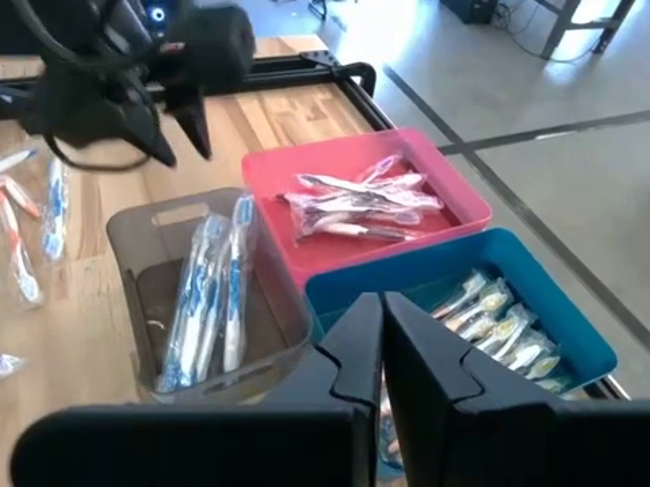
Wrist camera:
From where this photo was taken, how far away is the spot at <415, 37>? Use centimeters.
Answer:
298.0
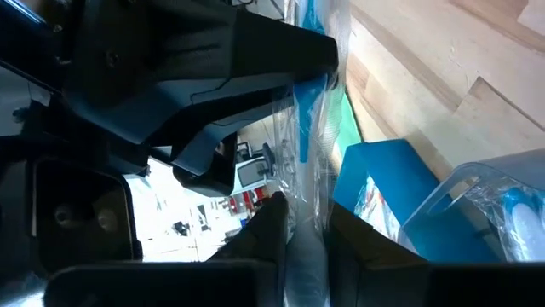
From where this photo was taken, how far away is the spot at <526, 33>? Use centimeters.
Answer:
17.3
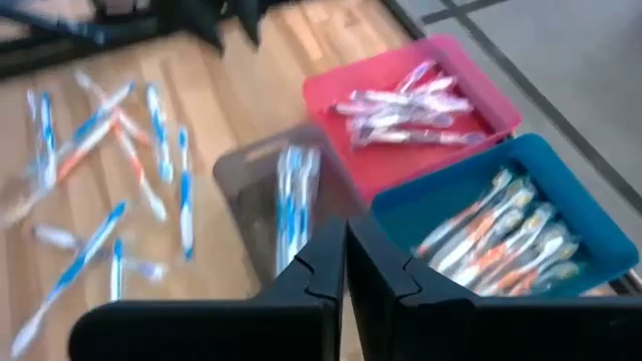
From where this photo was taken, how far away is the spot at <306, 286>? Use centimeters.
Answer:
6.3
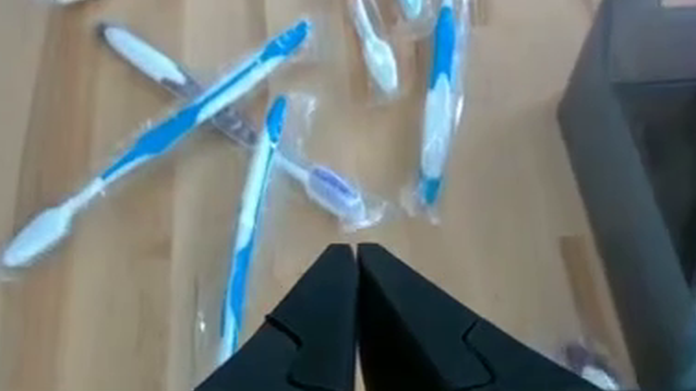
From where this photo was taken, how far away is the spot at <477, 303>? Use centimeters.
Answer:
26.8
